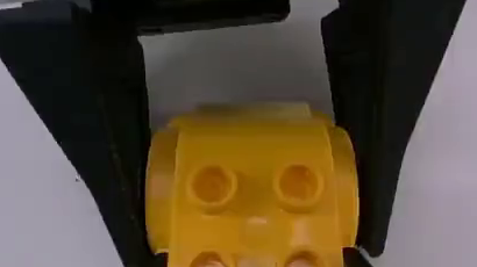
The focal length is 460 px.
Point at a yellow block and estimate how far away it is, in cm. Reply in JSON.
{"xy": [253, 186], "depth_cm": 8.9}
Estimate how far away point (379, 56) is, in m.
0.101
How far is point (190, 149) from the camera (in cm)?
9.2
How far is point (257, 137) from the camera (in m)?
0.094
